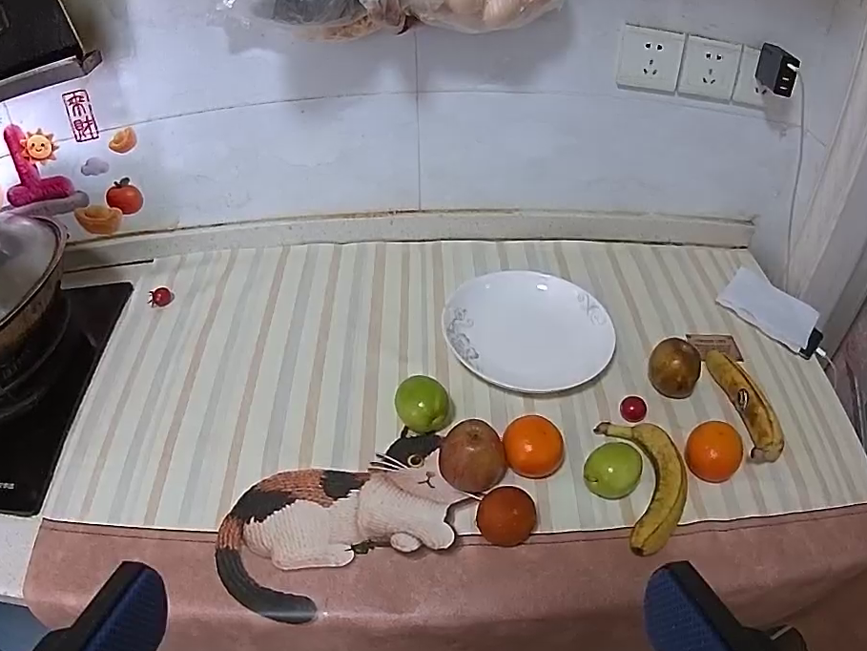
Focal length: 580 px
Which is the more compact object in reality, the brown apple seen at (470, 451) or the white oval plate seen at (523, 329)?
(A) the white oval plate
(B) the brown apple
B
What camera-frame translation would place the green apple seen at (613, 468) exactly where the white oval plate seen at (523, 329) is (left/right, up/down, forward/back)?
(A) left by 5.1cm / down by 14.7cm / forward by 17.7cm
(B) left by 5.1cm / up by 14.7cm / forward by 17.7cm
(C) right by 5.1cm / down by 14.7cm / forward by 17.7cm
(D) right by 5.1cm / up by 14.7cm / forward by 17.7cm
B
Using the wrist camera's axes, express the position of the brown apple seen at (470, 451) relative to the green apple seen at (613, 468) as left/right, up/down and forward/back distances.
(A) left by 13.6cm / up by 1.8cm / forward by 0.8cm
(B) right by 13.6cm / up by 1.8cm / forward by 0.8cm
A
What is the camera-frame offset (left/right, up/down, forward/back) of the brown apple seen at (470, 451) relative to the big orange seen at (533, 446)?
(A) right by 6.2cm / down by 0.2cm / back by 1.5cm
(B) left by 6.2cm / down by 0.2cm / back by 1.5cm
B
